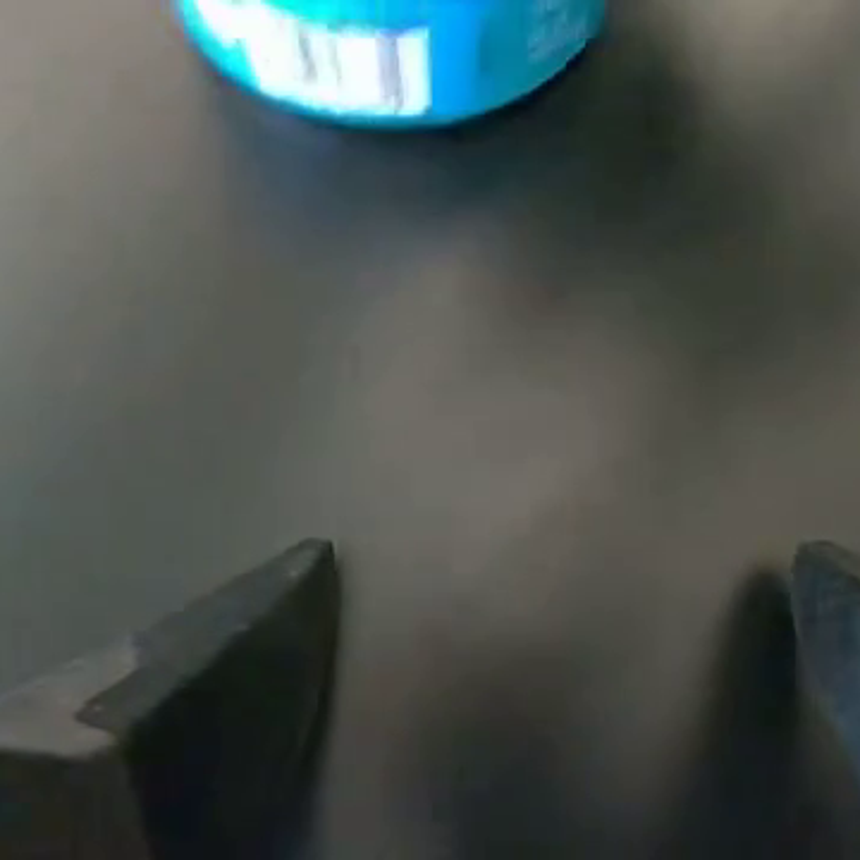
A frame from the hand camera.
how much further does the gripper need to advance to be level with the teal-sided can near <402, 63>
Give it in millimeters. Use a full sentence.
Counting only the direction the gripper points, the teal-sided can near <402, 63> is ahead of the jaw tips by 32 mm.
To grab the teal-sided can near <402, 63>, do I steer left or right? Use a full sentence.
To line up with the teal-sided can near <402, 63>, the gripper must shift left.
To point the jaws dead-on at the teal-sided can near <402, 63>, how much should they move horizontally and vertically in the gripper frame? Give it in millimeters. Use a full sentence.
The alignment correction needed for the teal-sided can near <402, 63> in the end effector's frame is 24 mm to the left and 69 mm up.
